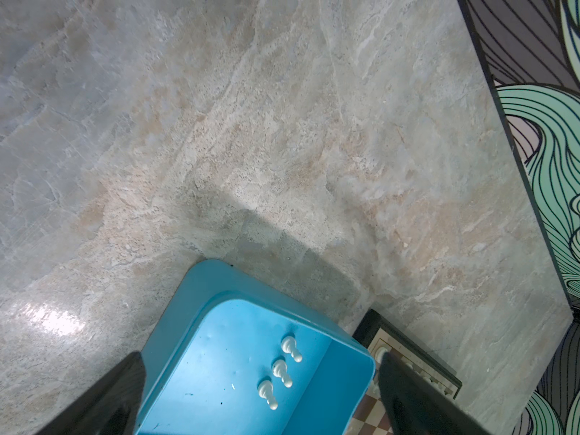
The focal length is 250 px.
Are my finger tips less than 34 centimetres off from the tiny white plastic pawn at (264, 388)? Yes
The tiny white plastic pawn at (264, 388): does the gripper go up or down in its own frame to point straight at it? Down
